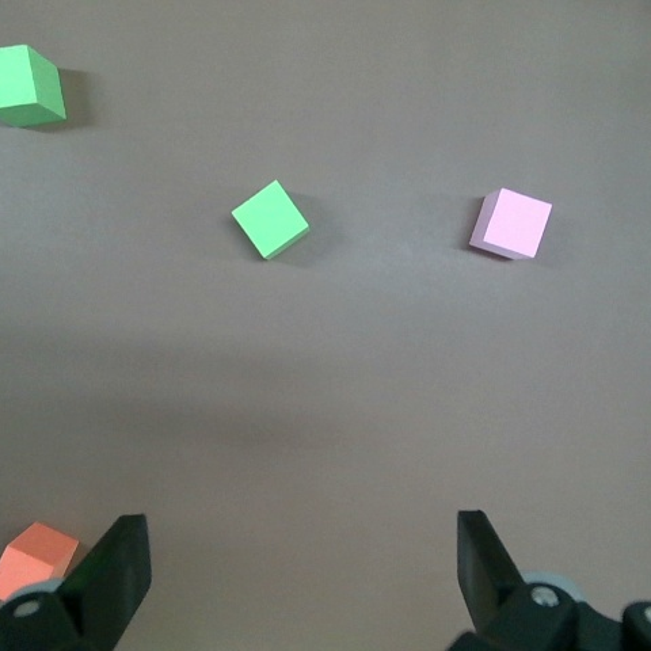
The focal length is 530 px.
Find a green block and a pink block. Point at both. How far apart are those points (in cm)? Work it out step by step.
Green block: pixel (18, 82), depth ≈ 55.0 cm
Pink block: pixel (513, 220), depth ≈ 57.0 cm
Difference in the image plane ≈ 54.8 cm
Depth difference = 57.0 - 55.0 = 2.0 cm
Total distance = sqrt(difference in the image plane^2 + depth difference^2) = sqrt(54.8^2 + 2.0^2) = 54.8 cm
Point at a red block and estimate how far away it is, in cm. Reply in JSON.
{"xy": [40, 555], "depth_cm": 59.8}
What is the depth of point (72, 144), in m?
0.615
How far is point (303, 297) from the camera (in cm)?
63.1
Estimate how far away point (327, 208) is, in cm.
62.3
